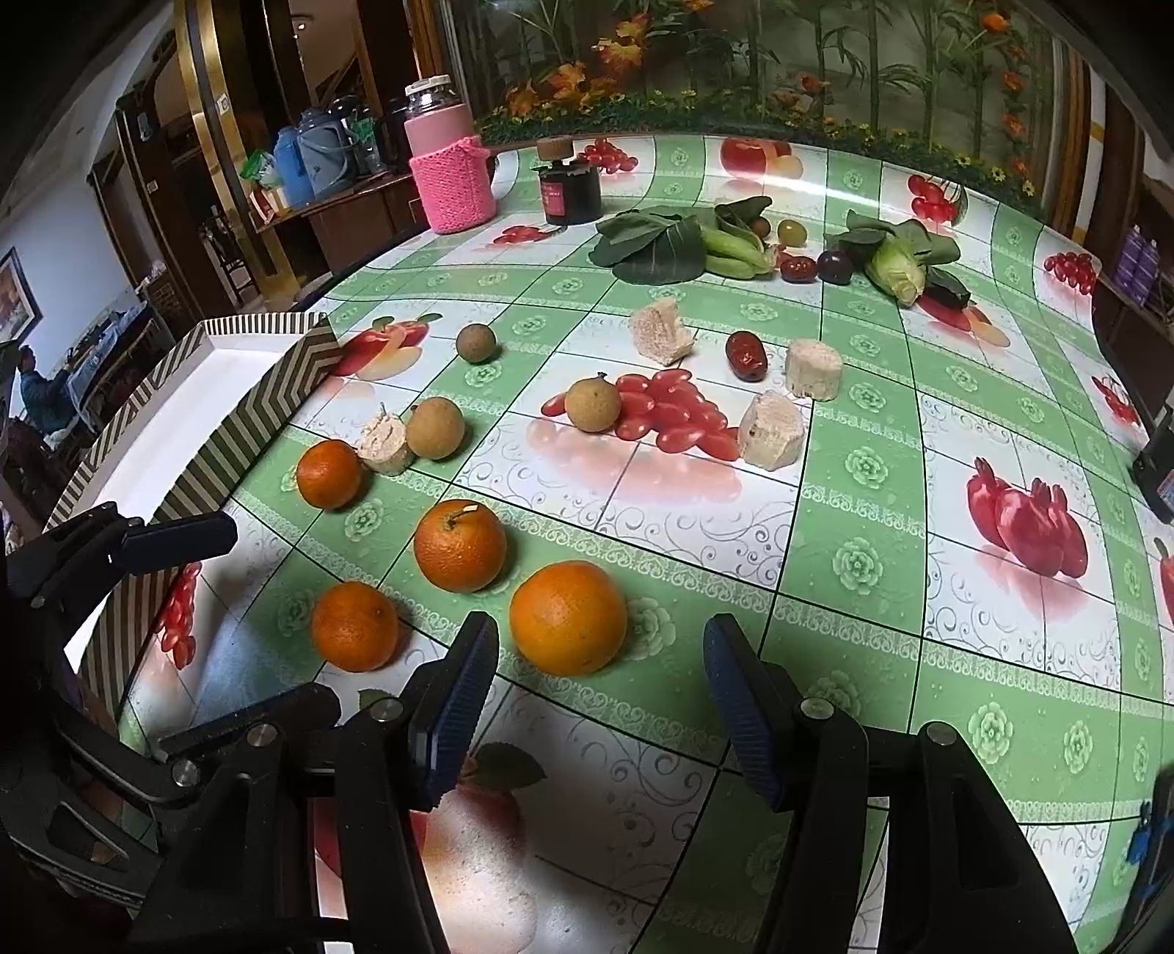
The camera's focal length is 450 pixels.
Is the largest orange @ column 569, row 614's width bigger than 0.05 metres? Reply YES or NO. NO.
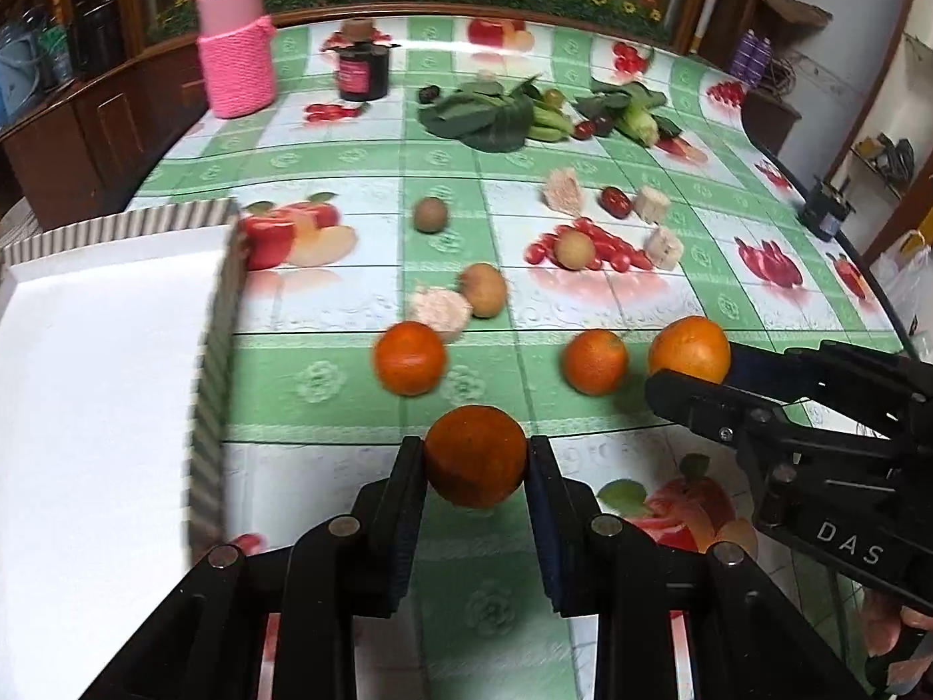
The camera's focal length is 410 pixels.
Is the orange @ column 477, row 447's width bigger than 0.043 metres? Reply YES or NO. NO.
